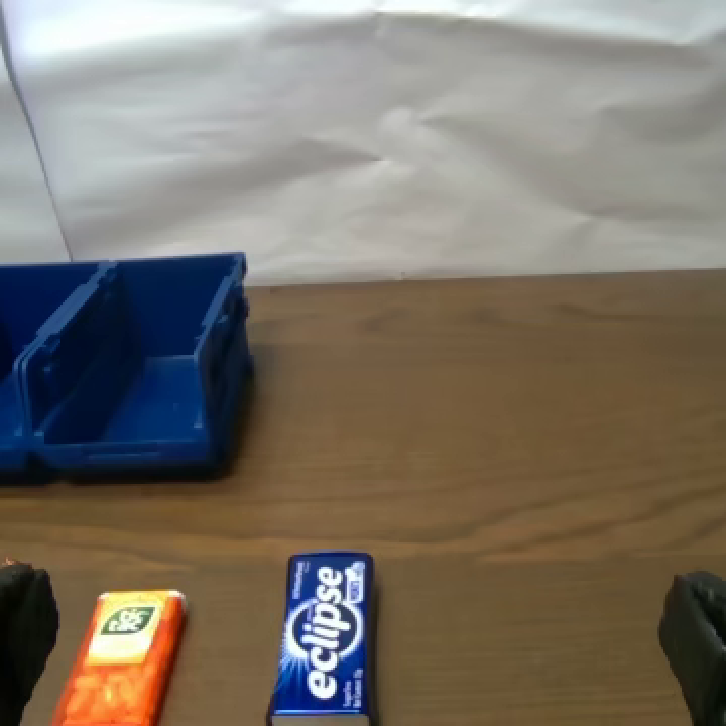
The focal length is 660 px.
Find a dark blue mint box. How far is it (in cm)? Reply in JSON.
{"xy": [323, 694], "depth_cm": 24.2}
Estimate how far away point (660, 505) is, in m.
0.349
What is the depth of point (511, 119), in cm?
53.4
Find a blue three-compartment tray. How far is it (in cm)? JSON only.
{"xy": [65, 366], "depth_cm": 38.8}
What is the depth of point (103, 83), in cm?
52.3
